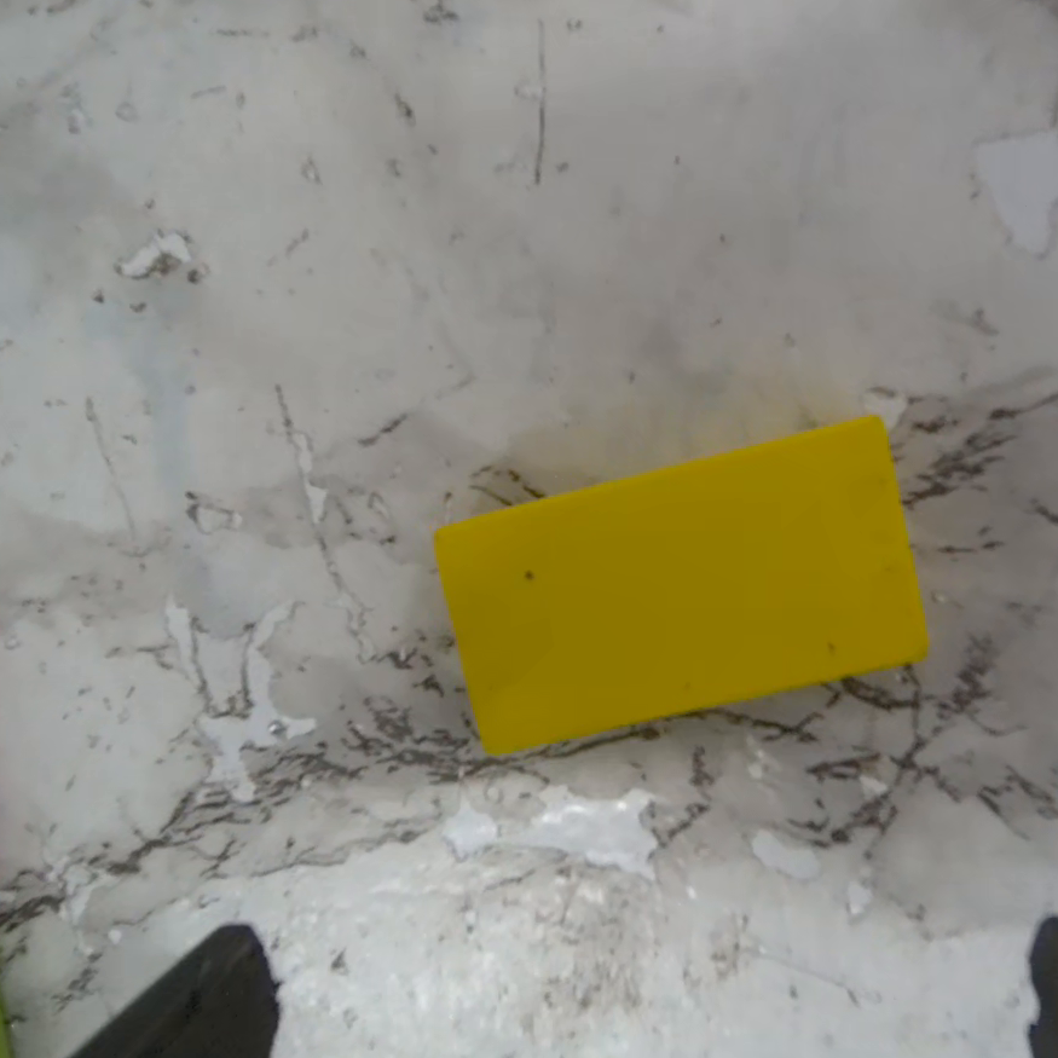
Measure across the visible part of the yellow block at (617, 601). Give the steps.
Physical size ≈ 6.0 cm
Opposite edges: (456, 638), (908, 535)
Size in pixels = √((908 - 456)² + (638 - 535)²) = 464 px
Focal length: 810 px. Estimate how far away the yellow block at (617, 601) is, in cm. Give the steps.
Distance from the camera = focal length × physical size / size in pixels = 810 × 6.0 / 464 = 10.5 cm
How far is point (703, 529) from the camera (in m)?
0.105
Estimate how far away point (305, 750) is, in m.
0.128
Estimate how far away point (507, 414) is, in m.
0.121
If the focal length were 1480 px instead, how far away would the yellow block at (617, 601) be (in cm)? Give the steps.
Distance from the camera = focal length × physical size / size in pixels = 1480 × 6.0 / 464 = 19.1 cm
